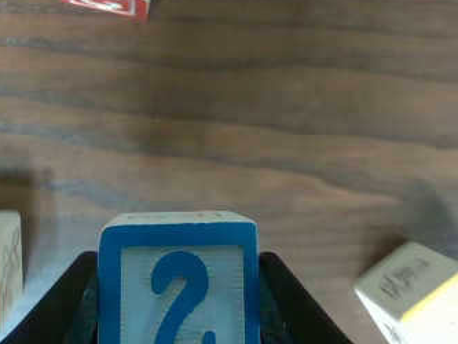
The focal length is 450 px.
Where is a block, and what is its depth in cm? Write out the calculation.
Pixel: (179, 318)
Opposite edges: (99, 288), (257, 288)
Apparent size = 257 - 99 = 158 px
Actual size ≈ 2.9 cm
Depth = focal length * actual size / apparent size = 450 * 2.9 / 158 = 8.3 cm
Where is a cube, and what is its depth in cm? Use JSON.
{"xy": [433, 310], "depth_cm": 13.7}
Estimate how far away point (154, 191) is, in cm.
15.9
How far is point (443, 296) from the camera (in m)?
0.138
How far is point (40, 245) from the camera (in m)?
0.155
